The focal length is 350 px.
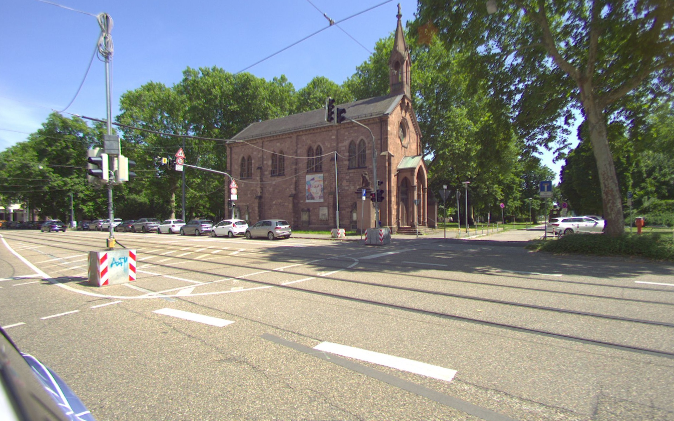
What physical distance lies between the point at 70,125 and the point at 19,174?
11.2m

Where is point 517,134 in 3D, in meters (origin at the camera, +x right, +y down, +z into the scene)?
(11.02, -4.30, 20.78)

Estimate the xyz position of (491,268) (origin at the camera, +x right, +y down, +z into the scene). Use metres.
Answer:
(4.52, 1.63, 9.91)

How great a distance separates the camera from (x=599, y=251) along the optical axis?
13.6 m

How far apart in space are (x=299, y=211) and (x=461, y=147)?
17880mm

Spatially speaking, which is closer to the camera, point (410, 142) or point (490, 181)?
point (410, 142)

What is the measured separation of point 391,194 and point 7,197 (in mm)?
79135

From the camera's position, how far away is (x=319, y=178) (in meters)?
32.5

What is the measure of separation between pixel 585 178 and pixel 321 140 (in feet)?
106

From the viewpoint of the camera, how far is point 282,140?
3503 cm

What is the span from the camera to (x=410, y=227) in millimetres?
33040

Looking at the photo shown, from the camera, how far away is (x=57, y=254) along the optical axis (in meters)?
15.5

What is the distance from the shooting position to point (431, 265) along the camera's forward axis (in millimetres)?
10686

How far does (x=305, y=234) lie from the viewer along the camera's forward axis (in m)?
30.4

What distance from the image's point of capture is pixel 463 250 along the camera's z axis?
16.8m

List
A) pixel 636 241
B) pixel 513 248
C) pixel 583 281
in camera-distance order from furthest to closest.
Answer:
pixel 513 248
pixel 636 241
pixel 583 281

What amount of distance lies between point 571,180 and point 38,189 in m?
88.4

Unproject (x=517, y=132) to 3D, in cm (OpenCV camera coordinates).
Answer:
(1123, -452, 2117)

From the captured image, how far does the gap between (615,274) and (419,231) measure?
2072 cm

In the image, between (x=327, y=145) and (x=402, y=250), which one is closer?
(x=402, y=250)

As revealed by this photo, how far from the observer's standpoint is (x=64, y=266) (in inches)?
448

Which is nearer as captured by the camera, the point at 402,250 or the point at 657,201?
the point at 402,250

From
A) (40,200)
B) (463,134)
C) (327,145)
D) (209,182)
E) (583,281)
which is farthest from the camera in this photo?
(40,200)
